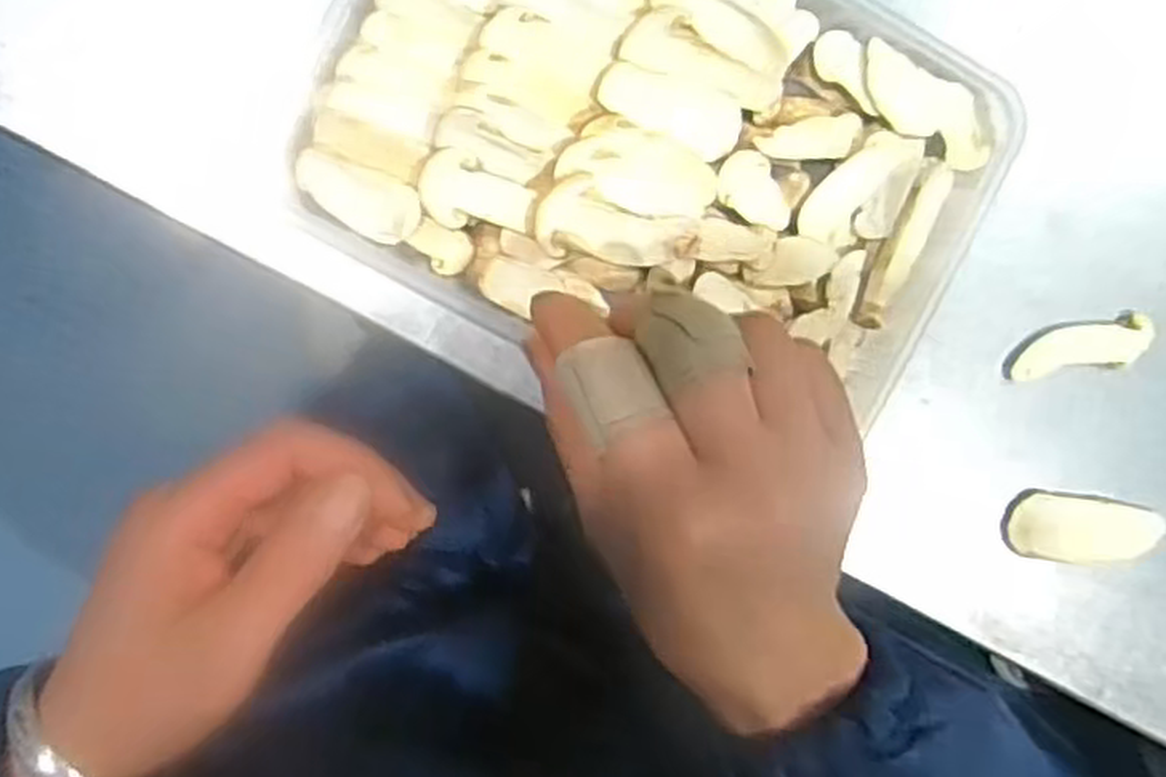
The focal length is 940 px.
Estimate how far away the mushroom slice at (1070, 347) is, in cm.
35.4
